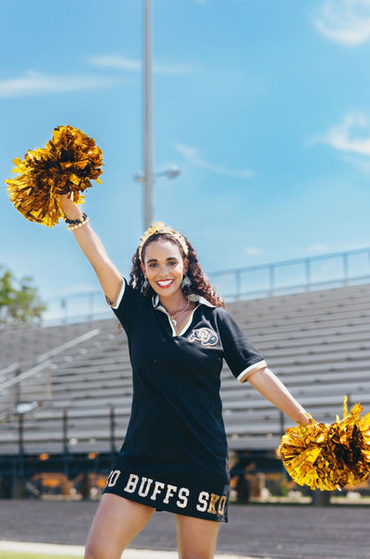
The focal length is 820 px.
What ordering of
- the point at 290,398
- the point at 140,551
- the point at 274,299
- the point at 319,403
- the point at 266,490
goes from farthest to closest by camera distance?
the point at 274,299 > the point at 266,490 > the point at 319,403 > the point at 140,551 > the point at 290,398

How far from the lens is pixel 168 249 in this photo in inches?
128

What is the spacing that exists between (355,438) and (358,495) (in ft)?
39.7

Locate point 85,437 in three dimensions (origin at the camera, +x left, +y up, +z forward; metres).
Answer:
(1.78, -2.83, 14.71)

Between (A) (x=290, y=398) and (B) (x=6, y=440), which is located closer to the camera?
(A) (x=290, y=398)

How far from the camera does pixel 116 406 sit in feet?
50.2

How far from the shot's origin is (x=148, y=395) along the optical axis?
2984 mm

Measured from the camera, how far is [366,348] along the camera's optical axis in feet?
49.9

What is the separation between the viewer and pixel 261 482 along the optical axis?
49.0ft

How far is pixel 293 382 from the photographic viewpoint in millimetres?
14453

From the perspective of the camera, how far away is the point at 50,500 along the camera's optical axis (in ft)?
46.7

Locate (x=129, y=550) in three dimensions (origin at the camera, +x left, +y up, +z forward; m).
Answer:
(0.48, -2.30, 6.98)

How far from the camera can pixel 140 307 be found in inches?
125

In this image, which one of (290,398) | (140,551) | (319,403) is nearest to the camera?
(290,398)

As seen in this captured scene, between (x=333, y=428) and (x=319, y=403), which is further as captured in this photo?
(x=319, y=403)

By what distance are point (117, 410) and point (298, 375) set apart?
347cm

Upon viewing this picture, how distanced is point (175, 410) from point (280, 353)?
1320 centimetres

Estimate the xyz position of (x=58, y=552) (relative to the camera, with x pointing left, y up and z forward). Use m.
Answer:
(1.04, -2.24, 6.73)

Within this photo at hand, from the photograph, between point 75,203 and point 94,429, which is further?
point 94,429

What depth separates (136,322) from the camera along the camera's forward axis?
3143 mm

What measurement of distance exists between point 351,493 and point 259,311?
619 cm

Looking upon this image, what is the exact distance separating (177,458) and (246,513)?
8015 mm

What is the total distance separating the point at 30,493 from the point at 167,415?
13.0 metres
